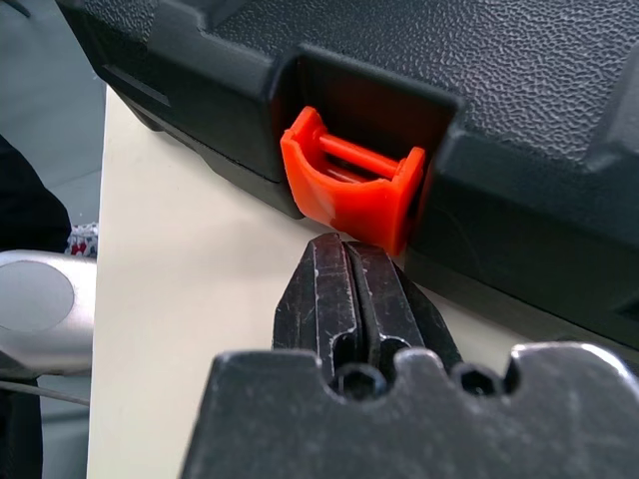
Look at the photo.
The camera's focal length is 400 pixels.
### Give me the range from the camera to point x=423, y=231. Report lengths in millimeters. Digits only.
80

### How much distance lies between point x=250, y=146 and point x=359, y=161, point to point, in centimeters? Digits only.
2.7

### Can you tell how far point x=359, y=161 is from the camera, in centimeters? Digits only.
7.8

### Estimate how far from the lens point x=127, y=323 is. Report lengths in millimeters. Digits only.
119

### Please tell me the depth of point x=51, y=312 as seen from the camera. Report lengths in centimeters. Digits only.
27.8

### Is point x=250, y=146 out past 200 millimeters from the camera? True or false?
False

